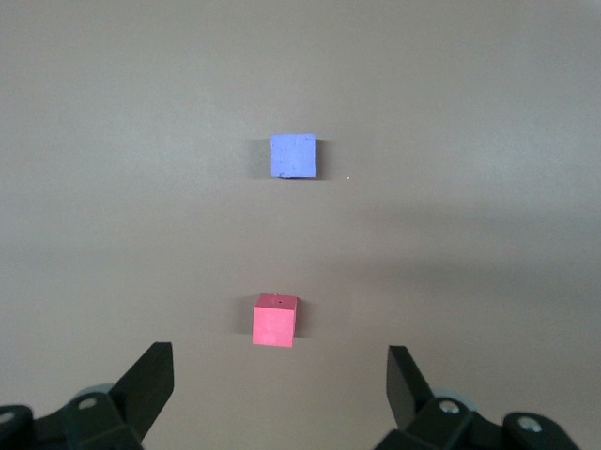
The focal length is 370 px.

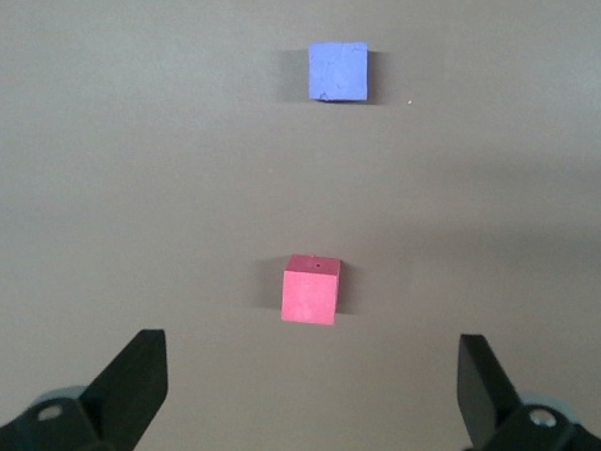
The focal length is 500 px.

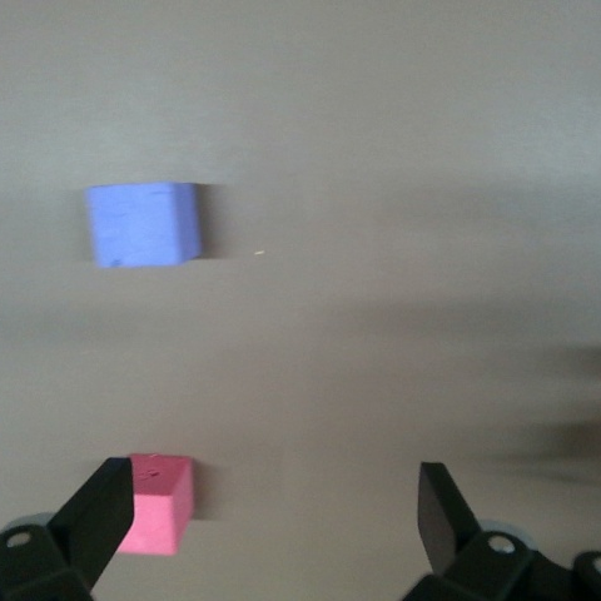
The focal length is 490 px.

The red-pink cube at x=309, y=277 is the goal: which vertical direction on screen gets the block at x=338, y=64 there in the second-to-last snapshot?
Down
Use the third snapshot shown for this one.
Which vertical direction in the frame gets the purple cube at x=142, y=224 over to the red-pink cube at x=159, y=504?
Down
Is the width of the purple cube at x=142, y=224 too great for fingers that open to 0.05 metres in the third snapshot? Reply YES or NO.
YES
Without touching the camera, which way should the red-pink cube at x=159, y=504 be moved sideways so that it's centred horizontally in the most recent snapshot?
Right
